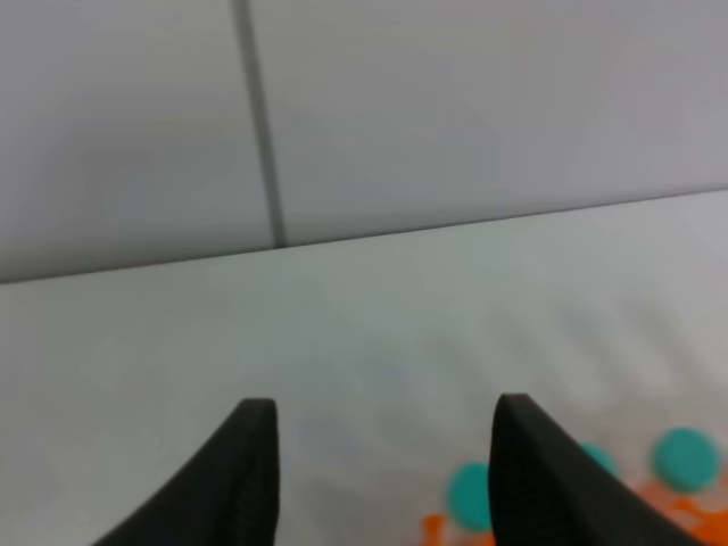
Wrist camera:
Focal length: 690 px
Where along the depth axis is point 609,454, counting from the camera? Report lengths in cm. I'd say 37.5 centimetres.
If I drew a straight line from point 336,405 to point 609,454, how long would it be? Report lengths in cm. The distance is about 14.9 centimetres.
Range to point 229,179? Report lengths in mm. About 449 millimetres from the camera.
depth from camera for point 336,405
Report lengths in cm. I'd estimate 37.7 centimetres.
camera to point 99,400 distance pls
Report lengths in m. It's about 0.373 metres away.
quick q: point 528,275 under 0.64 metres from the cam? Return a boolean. true
